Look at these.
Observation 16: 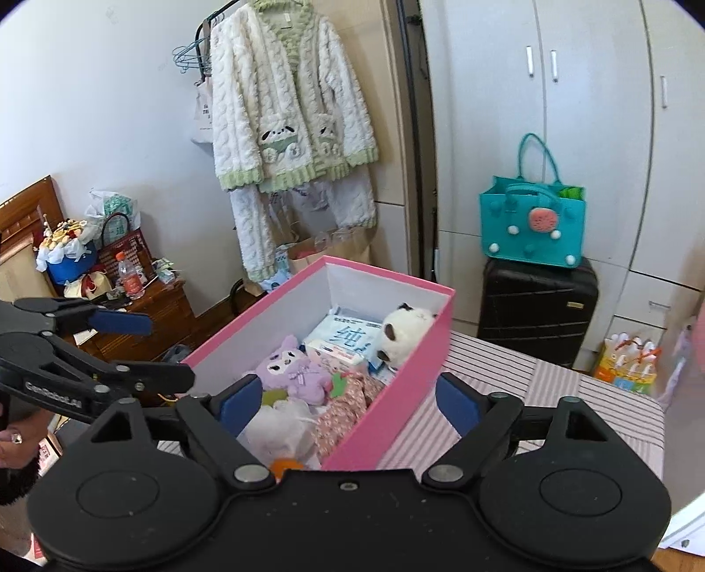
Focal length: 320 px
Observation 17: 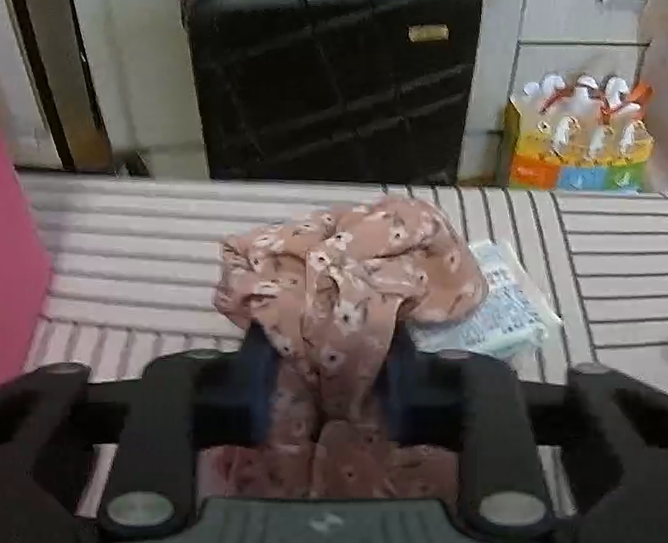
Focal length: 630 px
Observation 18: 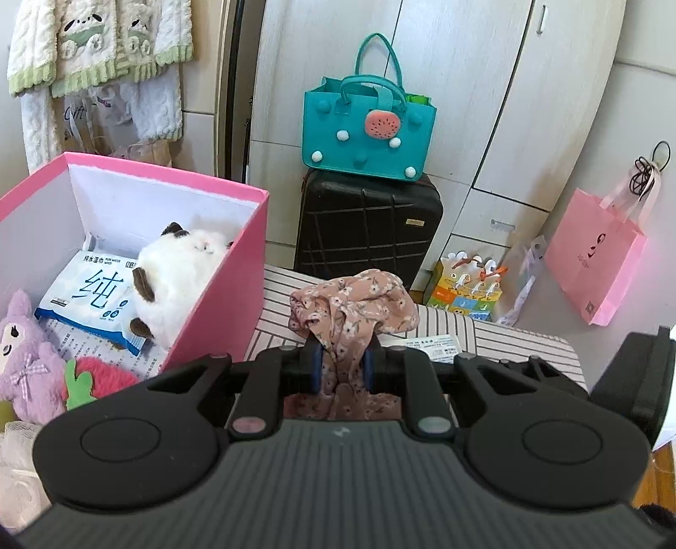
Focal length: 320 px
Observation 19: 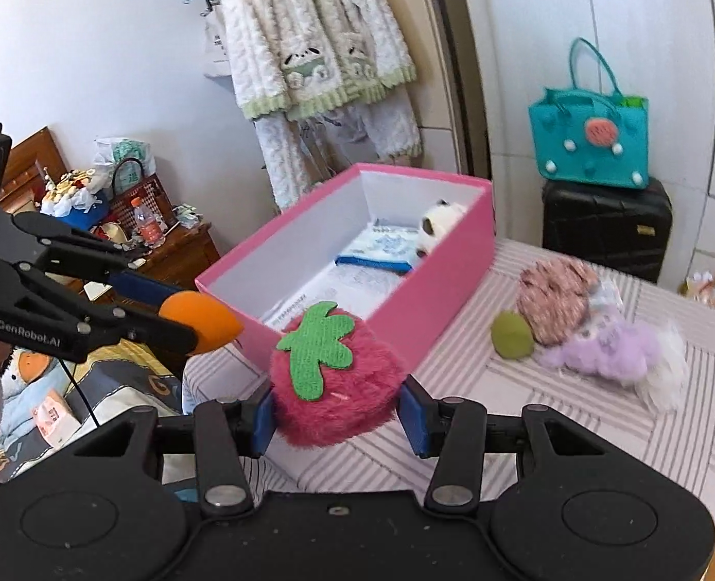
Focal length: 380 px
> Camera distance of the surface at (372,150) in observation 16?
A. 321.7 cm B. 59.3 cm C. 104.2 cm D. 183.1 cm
C
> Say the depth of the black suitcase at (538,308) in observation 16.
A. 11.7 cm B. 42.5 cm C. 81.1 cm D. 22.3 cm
C
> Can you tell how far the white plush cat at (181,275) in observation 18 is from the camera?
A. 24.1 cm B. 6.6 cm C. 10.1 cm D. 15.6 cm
D
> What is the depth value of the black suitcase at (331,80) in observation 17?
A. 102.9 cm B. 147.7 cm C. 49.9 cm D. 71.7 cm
D
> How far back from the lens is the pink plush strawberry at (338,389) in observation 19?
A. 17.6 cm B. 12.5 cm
B
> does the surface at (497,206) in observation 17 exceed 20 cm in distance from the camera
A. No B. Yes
B
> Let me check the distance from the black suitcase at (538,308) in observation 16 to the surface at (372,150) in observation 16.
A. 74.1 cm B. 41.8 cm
A
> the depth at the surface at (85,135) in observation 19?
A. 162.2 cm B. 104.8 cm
B
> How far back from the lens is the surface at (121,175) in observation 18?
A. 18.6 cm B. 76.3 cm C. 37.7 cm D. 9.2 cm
A
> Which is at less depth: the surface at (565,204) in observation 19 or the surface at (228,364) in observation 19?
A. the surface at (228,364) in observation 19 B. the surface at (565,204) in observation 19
A
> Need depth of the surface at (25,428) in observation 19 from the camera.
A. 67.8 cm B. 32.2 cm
A
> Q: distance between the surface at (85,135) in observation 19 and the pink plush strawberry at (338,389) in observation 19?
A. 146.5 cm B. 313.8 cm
A
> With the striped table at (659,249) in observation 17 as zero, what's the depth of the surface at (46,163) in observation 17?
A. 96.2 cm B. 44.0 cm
A
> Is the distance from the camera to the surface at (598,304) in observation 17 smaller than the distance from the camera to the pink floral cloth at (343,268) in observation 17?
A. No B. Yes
A
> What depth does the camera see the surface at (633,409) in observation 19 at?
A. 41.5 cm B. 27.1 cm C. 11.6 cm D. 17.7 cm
B
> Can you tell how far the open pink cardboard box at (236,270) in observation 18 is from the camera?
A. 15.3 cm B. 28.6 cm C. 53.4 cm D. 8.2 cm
A
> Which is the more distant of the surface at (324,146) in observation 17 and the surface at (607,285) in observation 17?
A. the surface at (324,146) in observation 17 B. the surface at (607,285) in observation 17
A
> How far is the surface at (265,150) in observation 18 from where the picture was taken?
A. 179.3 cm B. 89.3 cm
B
